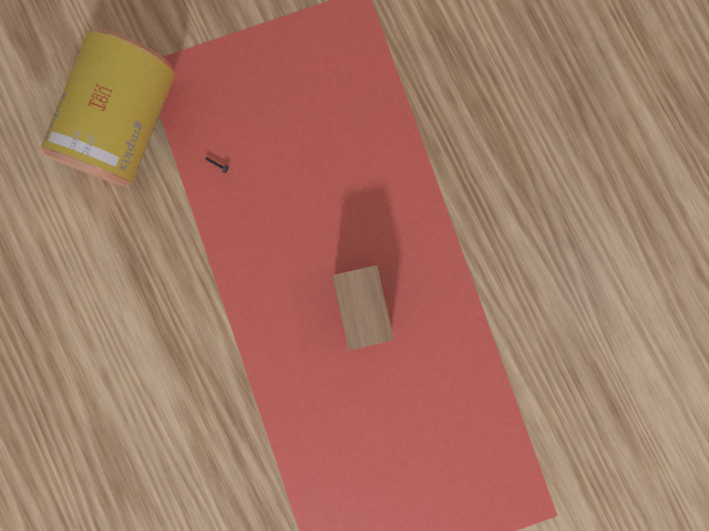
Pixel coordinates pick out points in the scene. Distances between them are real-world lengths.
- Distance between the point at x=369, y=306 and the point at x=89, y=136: 25.7 cm
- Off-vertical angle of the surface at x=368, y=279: 90°
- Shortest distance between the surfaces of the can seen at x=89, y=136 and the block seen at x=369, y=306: 18.8 cm
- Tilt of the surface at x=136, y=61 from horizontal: 35°
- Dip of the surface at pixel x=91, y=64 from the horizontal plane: 15°
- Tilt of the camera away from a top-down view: 3°
